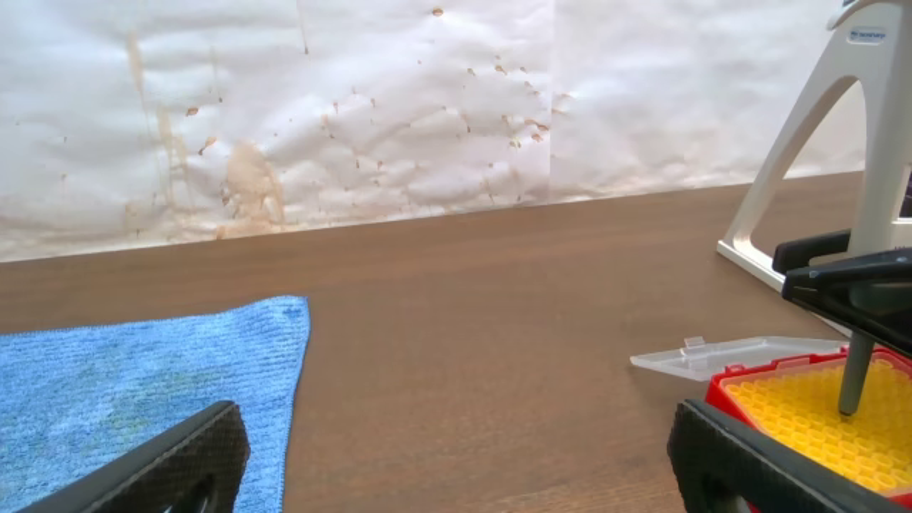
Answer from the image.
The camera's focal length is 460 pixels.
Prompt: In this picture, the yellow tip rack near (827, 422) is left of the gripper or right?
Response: Should be right.

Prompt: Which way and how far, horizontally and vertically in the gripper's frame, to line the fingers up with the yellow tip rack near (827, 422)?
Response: The gripper should go 19.1 cm to the right and 10.9 cm down.

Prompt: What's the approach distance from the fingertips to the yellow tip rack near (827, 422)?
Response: The yellow tip rack near (827, 422): 11.7 cm.

